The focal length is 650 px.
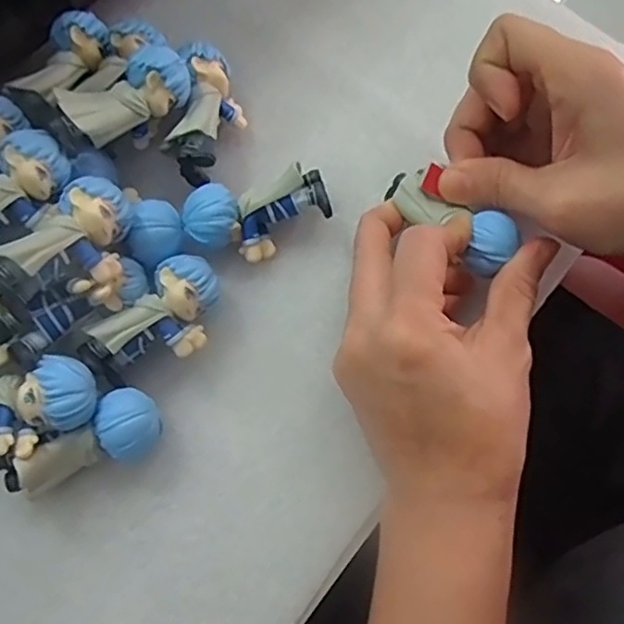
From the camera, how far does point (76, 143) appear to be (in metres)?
0.26

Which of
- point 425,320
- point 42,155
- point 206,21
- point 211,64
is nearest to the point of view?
point 425,320

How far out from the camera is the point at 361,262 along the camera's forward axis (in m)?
0.26

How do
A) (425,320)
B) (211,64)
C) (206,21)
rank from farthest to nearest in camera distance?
(206,21) → (211,64) → (425,320)

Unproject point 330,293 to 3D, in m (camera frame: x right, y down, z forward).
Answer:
(0.008, -0.008, 0.292)

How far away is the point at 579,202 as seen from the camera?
234mm

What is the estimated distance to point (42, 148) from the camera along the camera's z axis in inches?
10.03

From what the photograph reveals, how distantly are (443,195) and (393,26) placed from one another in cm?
11.0

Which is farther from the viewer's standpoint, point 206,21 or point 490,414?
point 206,21

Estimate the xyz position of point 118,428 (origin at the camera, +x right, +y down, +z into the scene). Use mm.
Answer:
(-74, 44, 249)

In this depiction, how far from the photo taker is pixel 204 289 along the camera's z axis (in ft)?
0.88

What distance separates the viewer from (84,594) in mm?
258

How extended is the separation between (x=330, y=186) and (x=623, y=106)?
0.408 ft

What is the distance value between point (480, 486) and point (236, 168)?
17.8 centimetres

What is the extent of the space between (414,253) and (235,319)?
0.312ft

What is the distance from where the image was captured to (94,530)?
0.26 metres

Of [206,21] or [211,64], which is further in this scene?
[206,21]

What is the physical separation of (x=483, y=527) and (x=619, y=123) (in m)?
0.15

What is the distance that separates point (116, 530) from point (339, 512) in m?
0.09

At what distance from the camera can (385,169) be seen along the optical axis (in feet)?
0.99

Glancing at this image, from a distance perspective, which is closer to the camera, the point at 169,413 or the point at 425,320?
the point at 425,320

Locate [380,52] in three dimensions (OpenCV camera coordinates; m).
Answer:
(0.034, -0.129, 0.324)

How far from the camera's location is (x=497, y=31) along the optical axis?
0.24 meters
